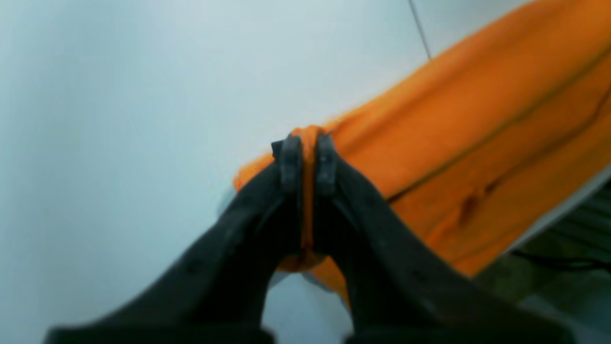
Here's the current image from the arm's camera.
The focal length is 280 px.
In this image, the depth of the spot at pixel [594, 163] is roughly 8.3 in.
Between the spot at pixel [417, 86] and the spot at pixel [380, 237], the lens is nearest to the spot at pixel [380, 237].
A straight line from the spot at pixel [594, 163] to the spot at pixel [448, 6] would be 6.8 in long.
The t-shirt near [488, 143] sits 7.0 in from the camera.
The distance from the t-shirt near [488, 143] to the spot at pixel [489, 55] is 2.2 in.
